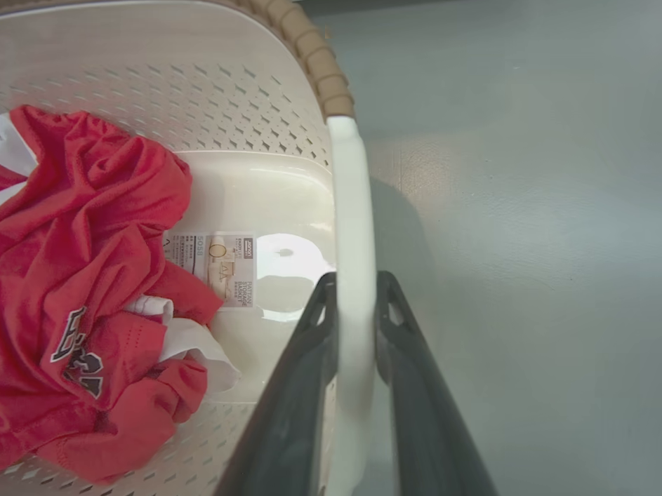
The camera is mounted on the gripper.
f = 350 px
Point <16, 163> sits 8.6 inches from the camera.
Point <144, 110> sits 8.1 inches from the camera.
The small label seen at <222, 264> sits 9.6 inches from the camera.
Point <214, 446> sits 8.2 inches from the camera.
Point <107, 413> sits 7.5 inches from the camera.
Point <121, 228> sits 8.3 inches from the camera.
